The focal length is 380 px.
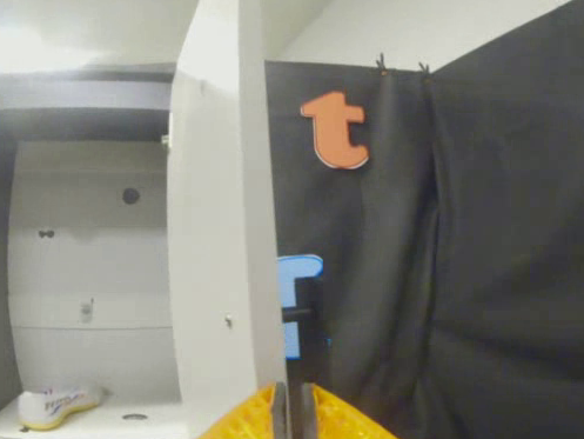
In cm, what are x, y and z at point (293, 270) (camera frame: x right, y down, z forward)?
(0.3, 14.6, 96.2)

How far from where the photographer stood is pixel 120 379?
66.4 cm

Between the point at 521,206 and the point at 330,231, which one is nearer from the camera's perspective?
the point at 521,206

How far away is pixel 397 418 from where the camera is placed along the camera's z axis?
0.950 m

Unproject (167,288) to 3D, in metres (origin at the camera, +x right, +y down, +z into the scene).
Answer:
(-0.256, 0.162, 0.751)

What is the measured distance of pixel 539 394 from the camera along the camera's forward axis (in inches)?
26.03

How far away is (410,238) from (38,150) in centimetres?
96.4

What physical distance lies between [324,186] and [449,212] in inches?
14.23

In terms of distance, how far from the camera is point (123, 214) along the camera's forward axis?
0.753 meters

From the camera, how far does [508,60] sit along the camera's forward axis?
0.842m

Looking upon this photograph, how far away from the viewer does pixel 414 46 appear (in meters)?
1.229

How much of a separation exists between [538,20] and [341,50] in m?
1.086

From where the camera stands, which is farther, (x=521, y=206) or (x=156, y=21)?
(x=156, y=21)

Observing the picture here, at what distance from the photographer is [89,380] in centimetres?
63.8

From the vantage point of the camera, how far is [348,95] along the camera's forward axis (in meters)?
1.086

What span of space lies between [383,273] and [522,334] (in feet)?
1.337
